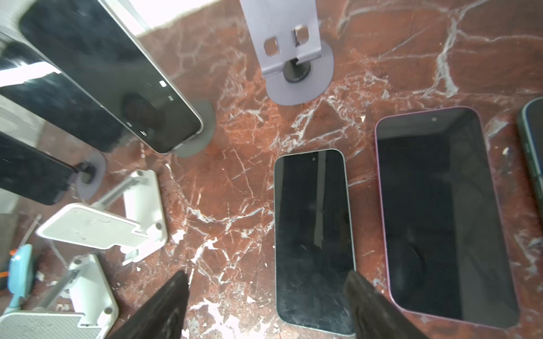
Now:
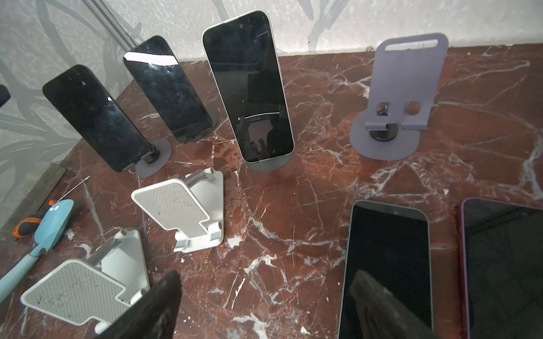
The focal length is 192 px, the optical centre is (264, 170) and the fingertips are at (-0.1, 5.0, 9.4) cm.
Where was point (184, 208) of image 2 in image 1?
[105, 225]
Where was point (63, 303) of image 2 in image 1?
out of view
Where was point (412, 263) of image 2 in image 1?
[331, 207]
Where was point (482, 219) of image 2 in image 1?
[388, 139]
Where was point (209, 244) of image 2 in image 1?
[155, 246]
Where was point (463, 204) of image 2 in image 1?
[376, 128]
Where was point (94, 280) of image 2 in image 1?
[44, 321]
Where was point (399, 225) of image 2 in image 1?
[317, 171]
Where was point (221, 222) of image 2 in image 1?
[161, 221]
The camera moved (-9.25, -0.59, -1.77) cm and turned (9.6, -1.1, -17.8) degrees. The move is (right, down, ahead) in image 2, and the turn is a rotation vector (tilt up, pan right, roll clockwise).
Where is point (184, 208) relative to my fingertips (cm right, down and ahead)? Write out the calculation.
In image 1: (105, 225)
Lens distortion: small
Without the rotation = (105, 225) rotated by (-9.6, 1.1, 17.8) degrees = (90, 206)
Shift in x = 90 − 184 = -94 px
Pixels from centre = 90 − 264 = -174 px
Depth = (focal length × move right − pixels from centre × move ahead) ÷ shift = (192 × (-9.25) − (-174) × (-1.77)) ÷ (-94) = (-1776 − 307.98) ÷ (-94) = -2083.98 ÷ (-94) = 22.2 cm
Right of the camera ≈ -9.2 cm
Down from the camera ≈ 4.1 cm
Offset = (right, down, depth) − fingertips = (-9.2, 4.1, 22.2) − (-0.1, 5.0, 9.4) = (-9.1, -0.9, 12.8) cm
Would closing now pinch that exact spot? no
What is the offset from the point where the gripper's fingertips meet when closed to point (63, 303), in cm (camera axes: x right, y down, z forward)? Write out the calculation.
In image 1: out of view, so can't triangulate
Depth ≈ 20.7 cm
Right of the camera ≈ -21.9 cm
Down from the camera ≈ 13.5 cm
Offset = (right, down, depth) − fingertips = (-21.9, 13.5, 20.7) − (-0.1, 5.0, 9.4) = (-21.8, 8.5, 11.3) cm
Would closing now pinch that exact spot? no
